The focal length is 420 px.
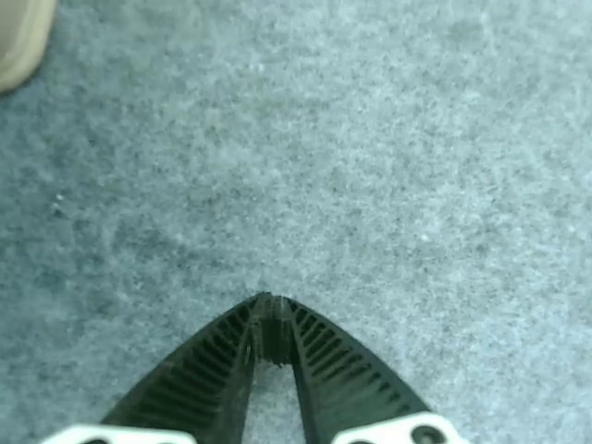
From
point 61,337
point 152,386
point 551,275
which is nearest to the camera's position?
point 152,386

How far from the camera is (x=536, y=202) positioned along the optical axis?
13.9cm

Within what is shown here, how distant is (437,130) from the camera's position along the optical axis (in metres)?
0.135

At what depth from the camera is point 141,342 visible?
0.121 meters

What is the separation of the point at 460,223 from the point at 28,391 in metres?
0.137

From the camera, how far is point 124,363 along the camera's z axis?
0.120 metres

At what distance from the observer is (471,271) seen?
13.5cm

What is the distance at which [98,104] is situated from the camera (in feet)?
0.402

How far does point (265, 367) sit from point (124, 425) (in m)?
0.054

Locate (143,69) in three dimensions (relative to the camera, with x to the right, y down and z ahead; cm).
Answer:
(-4.8, -4.6, 12.5)

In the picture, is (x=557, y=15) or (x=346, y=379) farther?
(x=557, y=15)

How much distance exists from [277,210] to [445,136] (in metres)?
0.060

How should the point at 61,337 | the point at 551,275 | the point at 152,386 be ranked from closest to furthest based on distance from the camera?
the point at 152,386
the point at 61,337
the point at 551,275

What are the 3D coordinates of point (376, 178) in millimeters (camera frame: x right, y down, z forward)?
(23, -14, 132)

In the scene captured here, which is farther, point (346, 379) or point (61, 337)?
point (61, 337)

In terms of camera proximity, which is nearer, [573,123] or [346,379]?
[346,379]

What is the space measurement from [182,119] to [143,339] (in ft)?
0.215

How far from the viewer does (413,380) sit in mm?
131

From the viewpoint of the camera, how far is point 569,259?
0.457ft

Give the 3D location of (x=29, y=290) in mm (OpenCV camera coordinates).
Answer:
(-78, 19, 118)

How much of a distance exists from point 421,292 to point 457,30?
8.7 cm

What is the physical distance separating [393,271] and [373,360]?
44 millimetres

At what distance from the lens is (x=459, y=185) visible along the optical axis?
136 mm
